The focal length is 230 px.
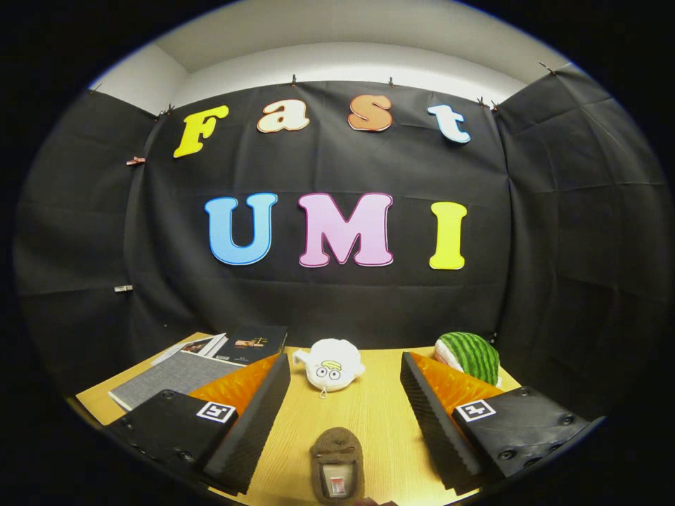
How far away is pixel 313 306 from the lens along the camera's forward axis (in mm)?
868

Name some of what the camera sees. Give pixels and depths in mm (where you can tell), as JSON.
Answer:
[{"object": "grey notebook", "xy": [175, 376]}, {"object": "white plush toy", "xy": [332, 365], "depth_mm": 497}, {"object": "brown fuzzy shoe", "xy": [337, 464]}, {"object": "wooden table", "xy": [379, 421], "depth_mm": 359}, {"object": "watermelon-patterned plush", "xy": [470, 355], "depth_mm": 426}]

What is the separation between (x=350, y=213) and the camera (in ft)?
2.806

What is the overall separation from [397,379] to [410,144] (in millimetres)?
996

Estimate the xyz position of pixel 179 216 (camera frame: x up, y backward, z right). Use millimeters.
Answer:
(200, -864, -723)

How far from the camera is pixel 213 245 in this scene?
874mm

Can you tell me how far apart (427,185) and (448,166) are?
161 mm

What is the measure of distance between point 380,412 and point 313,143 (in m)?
1.047

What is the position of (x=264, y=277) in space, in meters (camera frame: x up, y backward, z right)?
(-0.107, -0.871, -0.290)

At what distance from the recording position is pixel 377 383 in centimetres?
51.6

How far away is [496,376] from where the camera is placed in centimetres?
36.0

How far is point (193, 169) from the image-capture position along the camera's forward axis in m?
0.848

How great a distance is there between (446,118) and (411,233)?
0.707 metres

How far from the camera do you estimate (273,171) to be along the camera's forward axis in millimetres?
850

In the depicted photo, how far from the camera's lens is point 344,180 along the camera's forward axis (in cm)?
84.9
